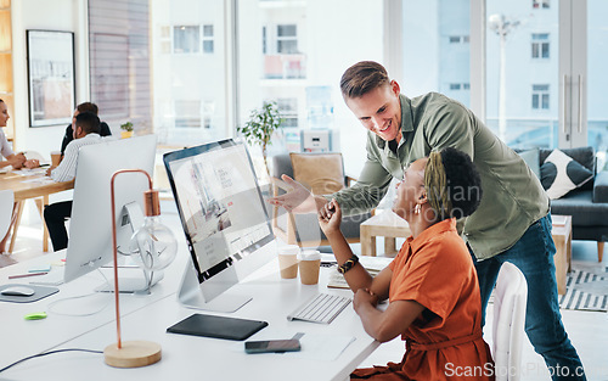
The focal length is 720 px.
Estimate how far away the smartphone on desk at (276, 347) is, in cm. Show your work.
Opposite edges: (244, 348), (301, 345)
True size ~ 14.5 cm
Apparent size = sqrt((301 - 244)**2 + (348 - 345)**2) = 57 px
Distance = focal length * true size / apparent size = 720 * 14.5 / 57 = 183.2 cm
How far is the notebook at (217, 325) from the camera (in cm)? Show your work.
Opposite edges: (166, 331), (267, 323)
True size ~ 28.3 cm
Apparent size = sqrt((267 - 166)**2 + (331 - 323)**2) = 101 px
Distance = focal length * true size / apparent size = 720 * 28.3 / 101 = 201.7 cm
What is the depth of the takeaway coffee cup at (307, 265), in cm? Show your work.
Opposite edges: (308, 249), (308, 285)
True size ~ 12.3 cm
Apparent size = 285 - 249 = 36 px
Distance = focal length * true size / apparent size = 720 * 12.3 / 36 = 246.0 cm
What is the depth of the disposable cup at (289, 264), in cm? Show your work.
Opposite edges: (289, 244), (286, 279)
True size ~ 12.3 cm
Apparent size = sqrt((289 - 286)**2 + (279 - 244)**2) = 35 px
Distance = focal length * true size / apparent size = 720 * 12.3 / 35 = 253.0 cm
